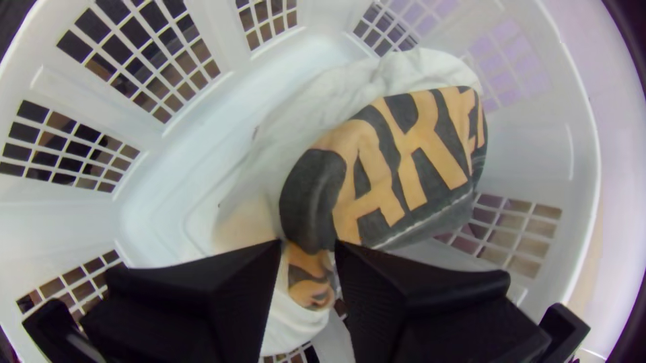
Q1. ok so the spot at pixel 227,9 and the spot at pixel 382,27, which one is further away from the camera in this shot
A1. The spot at pixel 382,27

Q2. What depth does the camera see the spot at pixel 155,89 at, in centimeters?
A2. Approx. 19.9 centimeters

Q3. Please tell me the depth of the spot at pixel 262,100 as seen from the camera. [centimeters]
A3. Approx. 28.8 centimeters

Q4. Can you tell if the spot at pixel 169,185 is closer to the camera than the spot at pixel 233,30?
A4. No

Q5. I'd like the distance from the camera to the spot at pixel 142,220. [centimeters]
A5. Approx. 26.9 centimeters

